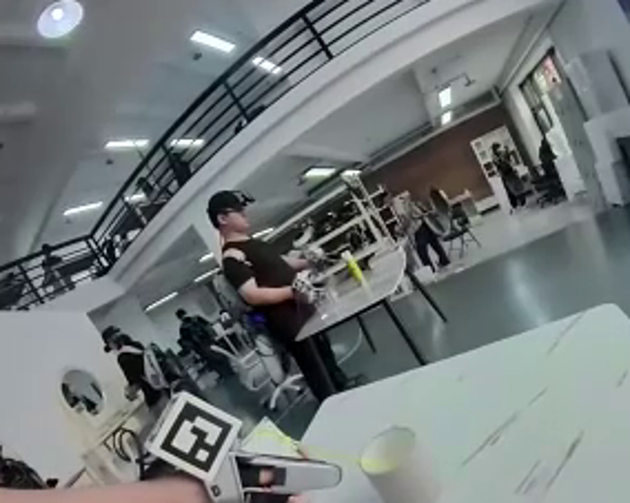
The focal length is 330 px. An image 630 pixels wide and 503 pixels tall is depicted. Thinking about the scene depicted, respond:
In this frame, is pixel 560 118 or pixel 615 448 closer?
pixel 615 448

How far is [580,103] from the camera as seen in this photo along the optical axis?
324.0 centimetres

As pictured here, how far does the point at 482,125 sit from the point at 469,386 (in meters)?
6.093

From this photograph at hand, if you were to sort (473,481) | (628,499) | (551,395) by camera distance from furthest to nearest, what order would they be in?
(551,395) > (473,481) > (628,499)

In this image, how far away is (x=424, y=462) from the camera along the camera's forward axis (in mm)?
333

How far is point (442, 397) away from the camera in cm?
54.5

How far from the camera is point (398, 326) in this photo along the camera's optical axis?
168.1 cm

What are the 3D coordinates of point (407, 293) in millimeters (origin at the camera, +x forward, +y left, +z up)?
(4481, -1246, -538)

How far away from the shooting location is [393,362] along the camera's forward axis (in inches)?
100.79

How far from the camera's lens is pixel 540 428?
342mm

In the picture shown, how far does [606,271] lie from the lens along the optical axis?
2.042 metres

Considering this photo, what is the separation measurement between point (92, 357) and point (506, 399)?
4.432 m

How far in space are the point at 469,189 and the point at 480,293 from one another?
129.76 inches

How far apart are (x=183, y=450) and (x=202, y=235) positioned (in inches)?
196.11

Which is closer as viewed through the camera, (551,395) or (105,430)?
(551,395)

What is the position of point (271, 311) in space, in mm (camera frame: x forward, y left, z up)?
(2053, 268, -356)

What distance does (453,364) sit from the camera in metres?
0.630

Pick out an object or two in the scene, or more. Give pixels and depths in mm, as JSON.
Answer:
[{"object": "cup", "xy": [393, 468], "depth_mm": 318}]
